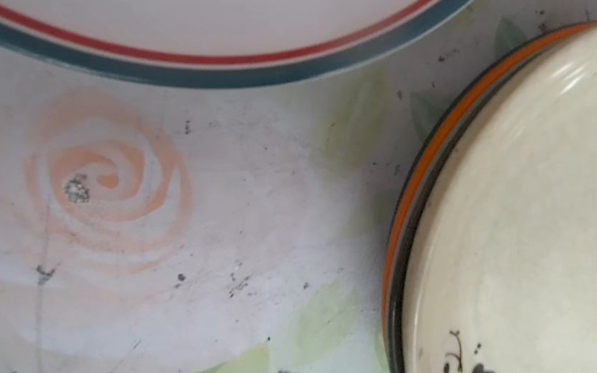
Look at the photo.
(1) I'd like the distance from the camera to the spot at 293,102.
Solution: 14.9 cm.
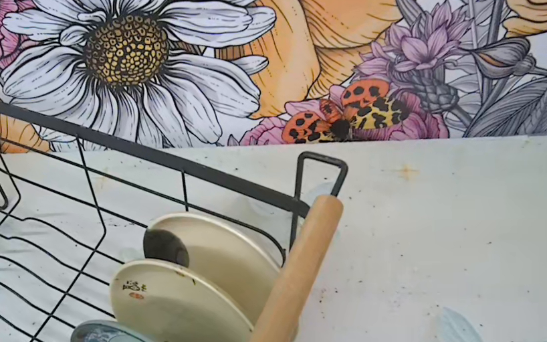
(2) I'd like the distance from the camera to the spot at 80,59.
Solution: 53.1 cm.
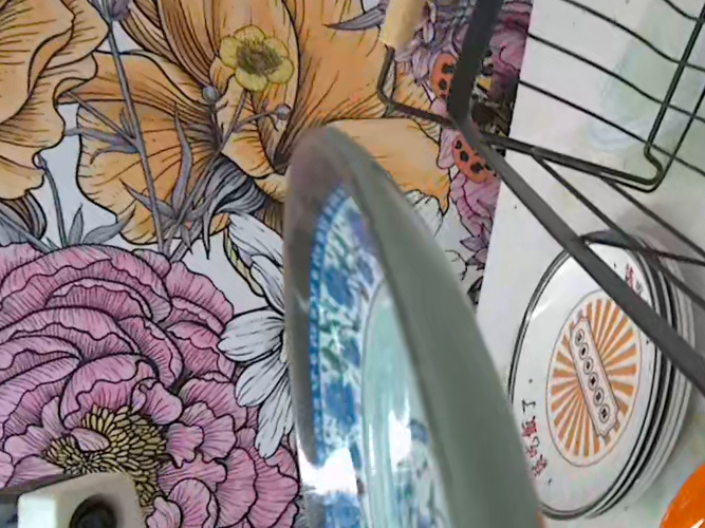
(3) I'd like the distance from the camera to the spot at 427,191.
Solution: 80.1 cm.
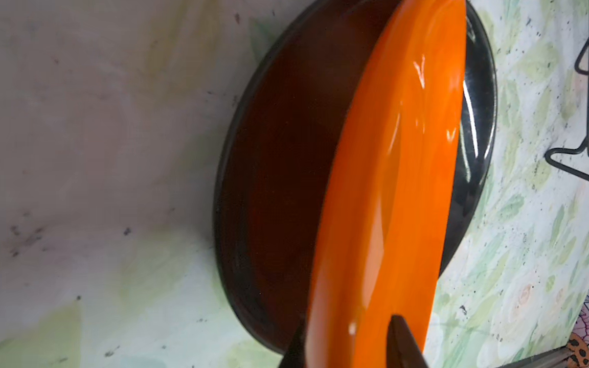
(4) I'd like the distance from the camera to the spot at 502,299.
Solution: 31.0 cm.
